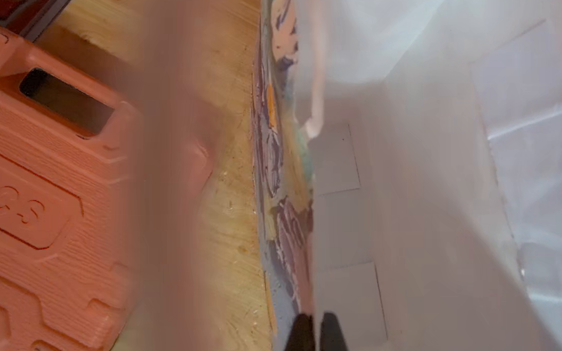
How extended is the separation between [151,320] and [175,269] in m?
0.042

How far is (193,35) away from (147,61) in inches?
2.19

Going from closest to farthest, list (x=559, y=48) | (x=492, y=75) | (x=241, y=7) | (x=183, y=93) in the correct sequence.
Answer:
(x=559, y=48), (x=492, y=75), (x=183, y=93), (x=241, y=7)

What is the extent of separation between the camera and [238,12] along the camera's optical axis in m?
0.389

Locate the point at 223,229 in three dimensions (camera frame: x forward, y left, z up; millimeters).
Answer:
(347, 53, -47)

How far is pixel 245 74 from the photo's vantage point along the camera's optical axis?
14.85 inches

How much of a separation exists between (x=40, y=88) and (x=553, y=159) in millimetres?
404

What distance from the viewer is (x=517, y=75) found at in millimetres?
135

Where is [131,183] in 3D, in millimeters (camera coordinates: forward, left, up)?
(294, 119, -4)

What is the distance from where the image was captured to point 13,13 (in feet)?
1.254

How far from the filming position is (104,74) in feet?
1.186

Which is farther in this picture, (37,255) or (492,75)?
(37,255)

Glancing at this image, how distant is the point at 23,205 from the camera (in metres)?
0.282

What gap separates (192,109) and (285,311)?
0.927 ft

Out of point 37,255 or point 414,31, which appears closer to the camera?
point 414,31

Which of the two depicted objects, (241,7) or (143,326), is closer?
(143,326)

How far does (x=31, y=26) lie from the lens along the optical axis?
396 mm

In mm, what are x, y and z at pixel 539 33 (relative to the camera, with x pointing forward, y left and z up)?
(123, -103, 53)

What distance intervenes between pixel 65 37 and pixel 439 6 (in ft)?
1.194

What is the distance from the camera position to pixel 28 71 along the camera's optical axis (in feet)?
1.059

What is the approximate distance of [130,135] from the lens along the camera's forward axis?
11.74 inches

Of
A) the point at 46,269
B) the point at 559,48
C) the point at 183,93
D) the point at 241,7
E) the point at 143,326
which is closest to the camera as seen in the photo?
the point at 559,48

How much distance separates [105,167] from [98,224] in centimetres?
4.1
